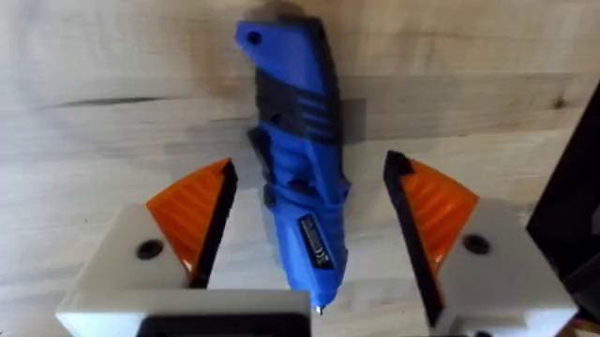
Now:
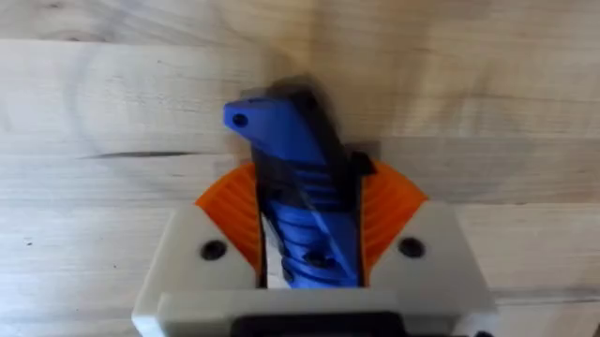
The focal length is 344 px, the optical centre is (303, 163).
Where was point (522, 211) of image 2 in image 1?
[465, 142]
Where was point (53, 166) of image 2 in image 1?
[6, 116]
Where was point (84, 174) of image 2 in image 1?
[43, 124]
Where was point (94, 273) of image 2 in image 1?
[62, 230]
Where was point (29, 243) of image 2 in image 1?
out of view
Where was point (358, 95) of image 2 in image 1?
hidden
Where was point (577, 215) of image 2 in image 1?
[508, 144]
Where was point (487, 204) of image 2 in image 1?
[437, 137]
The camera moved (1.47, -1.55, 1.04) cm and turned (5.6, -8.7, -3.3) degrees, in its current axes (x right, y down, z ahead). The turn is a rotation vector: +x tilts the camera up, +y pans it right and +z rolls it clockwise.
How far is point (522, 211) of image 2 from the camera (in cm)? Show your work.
In image 1: (465, 142)
Lens distortion: small
Corrected for the turn = (465, 142) rotated by (-5.6, 8.7, 3.3) degrees = (534, 187)
Shift in y = 187 - 211 = -24 px
Pixels from centre = 187 - 163 = 24 px
Depth = (focal length · move down - pixels from centre · move ahead) / shift = (344 · (-1.55) - 24 · 1.04) / (-24) = (-533.2 - 24.96) / (-24) = -558.16 / (-24) = 23.3 cm
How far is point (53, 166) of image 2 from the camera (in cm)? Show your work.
In image 1: (6, 116)
Lens distortion: small
Corrected for the turn = (6, 116) rotated by (-5.6, 8.7, 3.3) degrees = (91, 139)
Shift in x = 91 - 53 = 38 px
Pixels from centre = 91 - 303 = -212 px
Depth = (focal length · move right - pixels from centre · move ahead) / shift = (344 · 1.47 - (-212) · 1.04) / 38 = (505.68 - (-220.48)) / 38 = 726.16 / 38 = 19.1 cm
